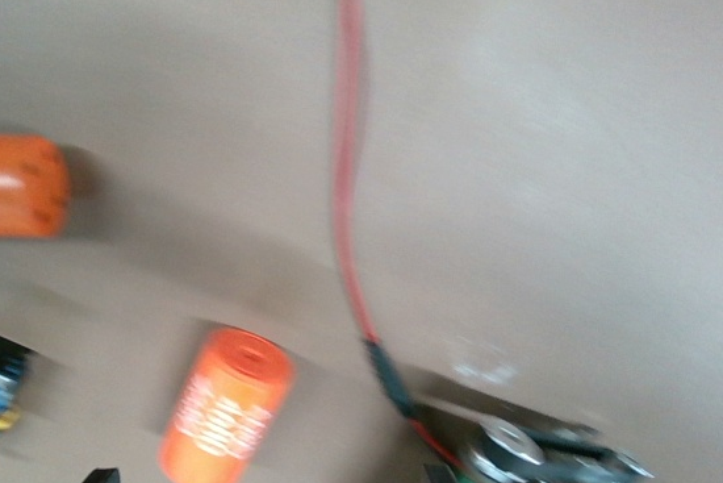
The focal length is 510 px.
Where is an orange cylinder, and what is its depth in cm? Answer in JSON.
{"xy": [242, 374], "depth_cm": 25.1}
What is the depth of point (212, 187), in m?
0.255
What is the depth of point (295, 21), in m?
0.227
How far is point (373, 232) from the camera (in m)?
0.268
